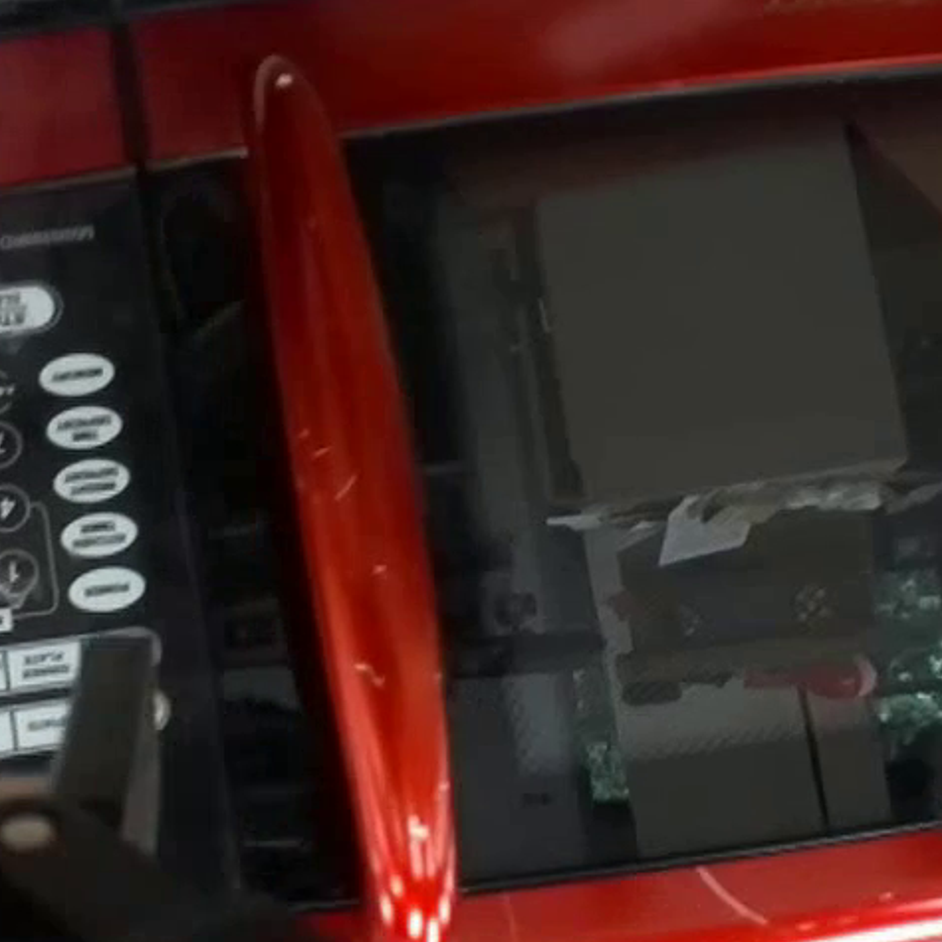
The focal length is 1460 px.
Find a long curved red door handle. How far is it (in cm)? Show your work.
Location: (353, 471)
Edges: (299, 532), (422, 513)
Span in the image = sqrt((422 - 299)^2 + (532 - 513)^2) = 124 px
Actual span: about 2.7 cm
Depth = focal length * actual span / span in the image = 1460 * 2.7 / 124 = 31.8 cm
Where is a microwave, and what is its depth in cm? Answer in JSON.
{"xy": [556, 342], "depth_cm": 35.5}
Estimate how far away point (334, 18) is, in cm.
35.1
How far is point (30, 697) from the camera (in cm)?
33.1
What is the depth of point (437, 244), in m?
0.35
